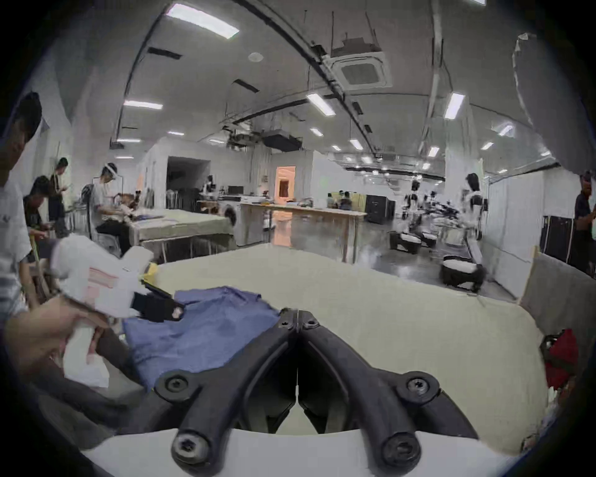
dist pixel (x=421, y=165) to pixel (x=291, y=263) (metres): 8.98
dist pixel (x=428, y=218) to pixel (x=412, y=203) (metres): 1.41
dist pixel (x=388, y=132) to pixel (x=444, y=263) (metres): 7.81
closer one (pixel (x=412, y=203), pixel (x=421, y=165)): pixel (x=412, y=203)
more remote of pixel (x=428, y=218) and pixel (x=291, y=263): pixel (x=428, y=218)
